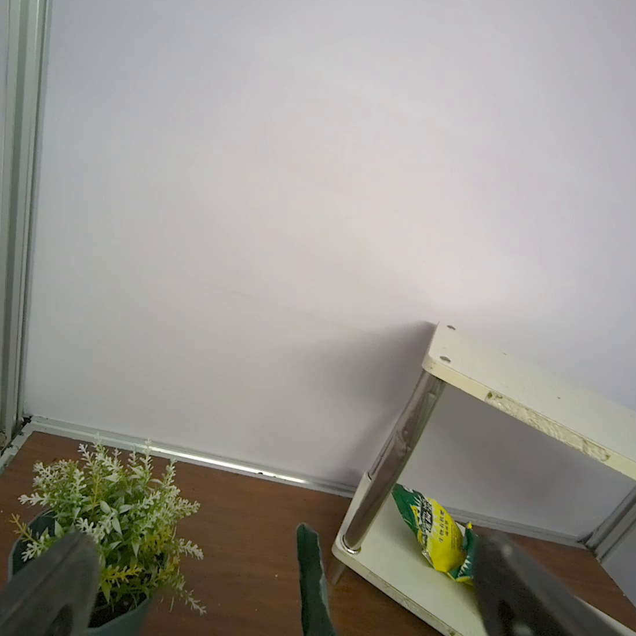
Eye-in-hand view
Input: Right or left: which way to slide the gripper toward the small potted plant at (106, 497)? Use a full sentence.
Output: In this image, the small potted plant at (106, 497) sits on the gripper's left.
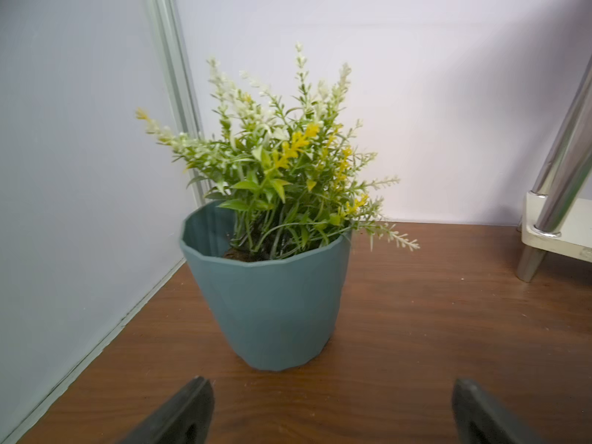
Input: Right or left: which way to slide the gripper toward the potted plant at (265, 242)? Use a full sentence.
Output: In this image, the potted plant at (265, 242) sits on the gripper's left.
